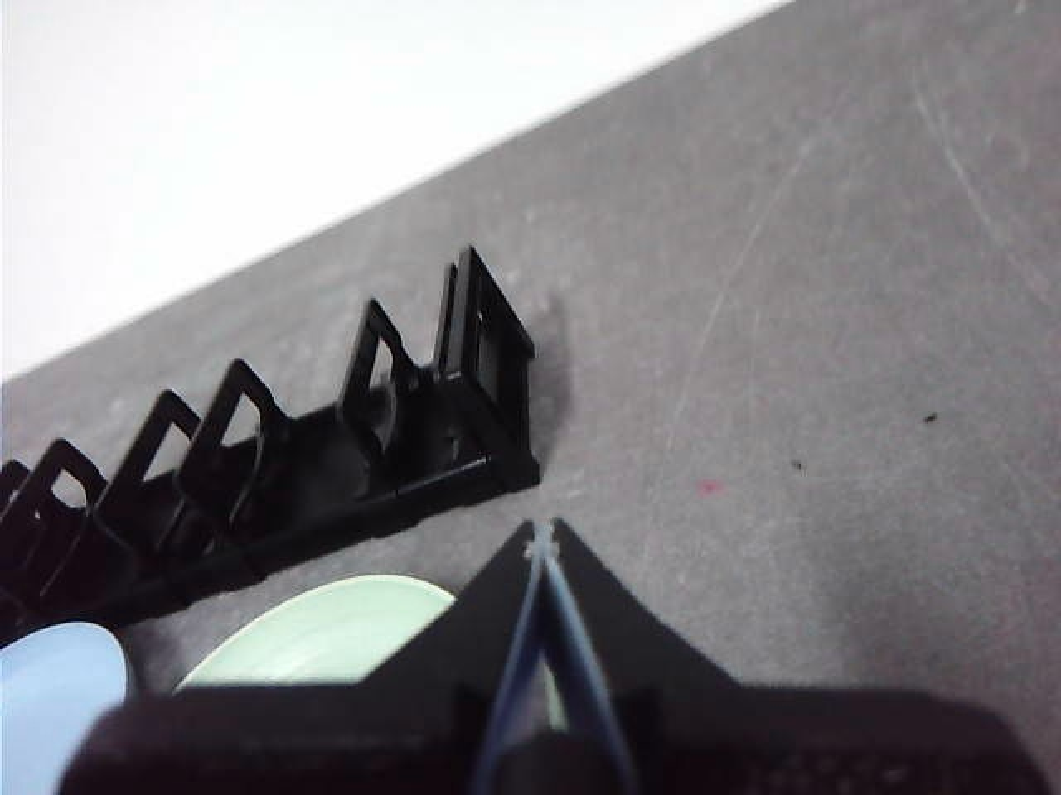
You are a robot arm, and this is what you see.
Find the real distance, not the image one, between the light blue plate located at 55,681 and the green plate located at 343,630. Just about 205 mm.
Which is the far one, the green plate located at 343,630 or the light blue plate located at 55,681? The light blue plate is further away.
